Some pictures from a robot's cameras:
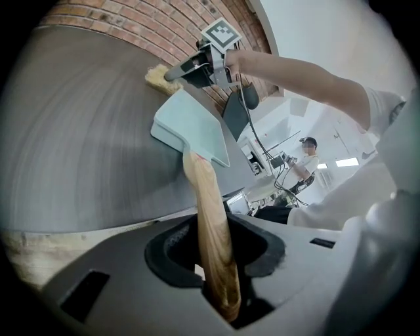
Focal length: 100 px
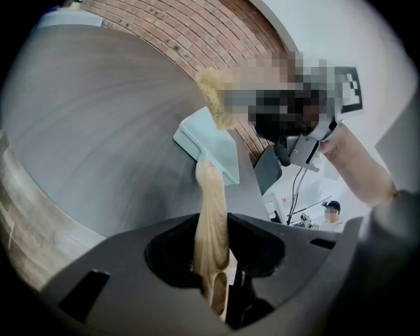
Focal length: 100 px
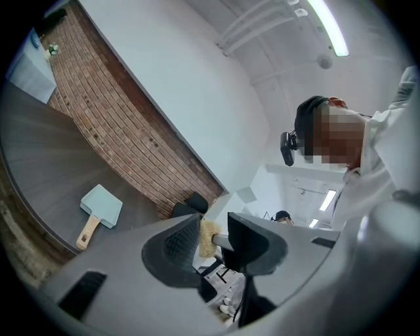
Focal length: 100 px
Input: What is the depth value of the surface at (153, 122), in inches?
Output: 32 in
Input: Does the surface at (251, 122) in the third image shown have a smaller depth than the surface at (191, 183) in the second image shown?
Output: no
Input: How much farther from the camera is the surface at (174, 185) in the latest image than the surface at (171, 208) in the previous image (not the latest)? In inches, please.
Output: 36 in
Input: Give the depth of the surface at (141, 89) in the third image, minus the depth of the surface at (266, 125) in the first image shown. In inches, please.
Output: -21 in
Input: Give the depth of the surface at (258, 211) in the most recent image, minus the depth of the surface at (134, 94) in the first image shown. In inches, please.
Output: 65 in
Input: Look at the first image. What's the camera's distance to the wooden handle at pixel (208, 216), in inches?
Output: 3 in
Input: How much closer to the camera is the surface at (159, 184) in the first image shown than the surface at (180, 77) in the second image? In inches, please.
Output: 10 in
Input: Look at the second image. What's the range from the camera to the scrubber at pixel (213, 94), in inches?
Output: 5 in
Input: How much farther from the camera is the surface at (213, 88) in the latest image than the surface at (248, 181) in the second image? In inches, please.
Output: 23 in
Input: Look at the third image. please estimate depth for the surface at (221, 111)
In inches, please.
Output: 43 in
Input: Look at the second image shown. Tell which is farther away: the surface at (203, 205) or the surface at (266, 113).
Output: the surface at (266, 113)
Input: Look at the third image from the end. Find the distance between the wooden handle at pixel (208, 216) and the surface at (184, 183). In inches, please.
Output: 3 in
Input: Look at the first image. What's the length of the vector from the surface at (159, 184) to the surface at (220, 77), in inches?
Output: 10 in
